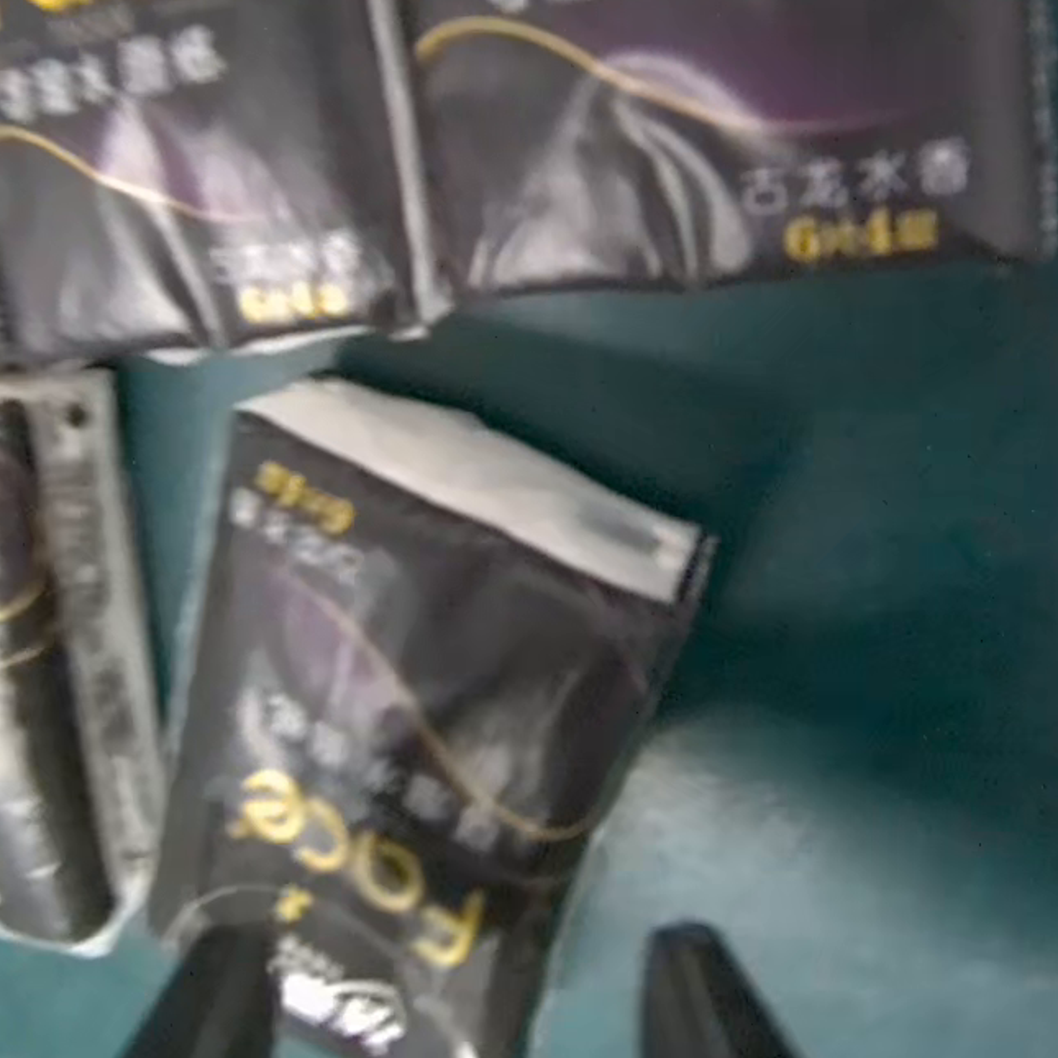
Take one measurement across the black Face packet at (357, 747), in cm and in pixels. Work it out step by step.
Actual size ≈ 4.1 cm
Edge pixels: (184, 685), (591, 832)
Size in the image = √((591 − 184)² + (832 − 685)²) = 433 px
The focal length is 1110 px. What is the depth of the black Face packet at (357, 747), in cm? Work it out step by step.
Depth = focal length × actual size ÷ size in the image = 1110 × 4.1 ÷ 433 = 10.5 cm
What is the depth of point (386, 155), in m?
0.094
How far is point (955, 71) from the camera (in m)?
0.077
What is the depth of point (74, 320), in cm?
10.7
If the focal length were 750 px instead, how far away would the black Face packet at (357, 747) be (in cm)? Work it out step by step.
Depth = focal length × actual size ÷ size in the image = 750 × 4.1 ÷ 433 = 7.1 cm
